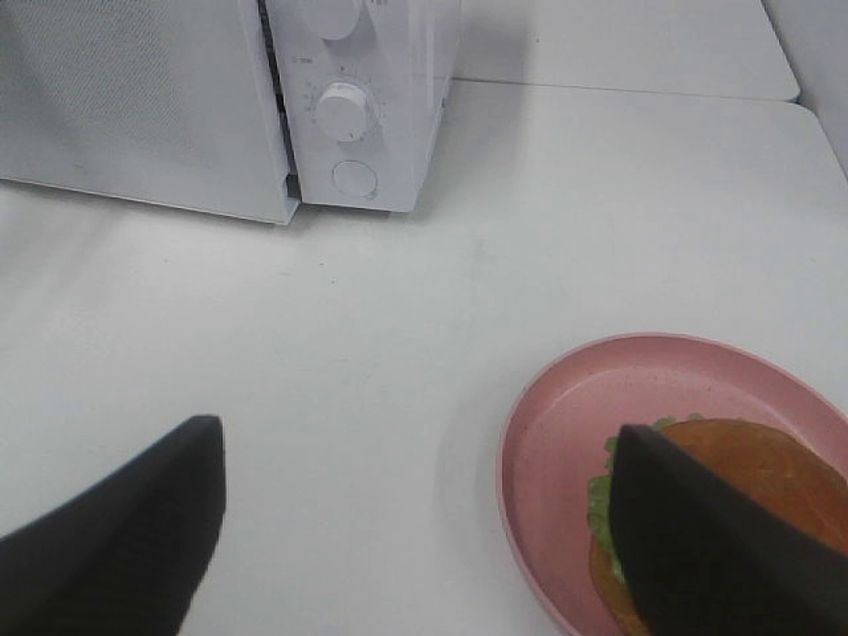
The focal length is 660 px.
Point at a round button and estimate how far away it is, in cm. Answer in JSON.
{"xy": [354, 179], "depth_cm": 50.5}
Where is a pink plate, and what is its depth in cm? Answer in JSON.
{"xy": [611, 383], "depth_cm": 40.5}
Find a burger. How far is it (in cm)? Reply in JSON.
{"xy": [751, 456], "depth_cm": 28.1}
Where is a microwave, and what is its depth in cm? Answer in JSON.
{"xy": [248, 109], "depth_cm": 46.5}
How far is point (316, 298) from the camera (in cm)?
47.1
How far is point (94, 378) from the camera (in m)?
0.424
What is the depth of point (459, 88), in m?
0.666
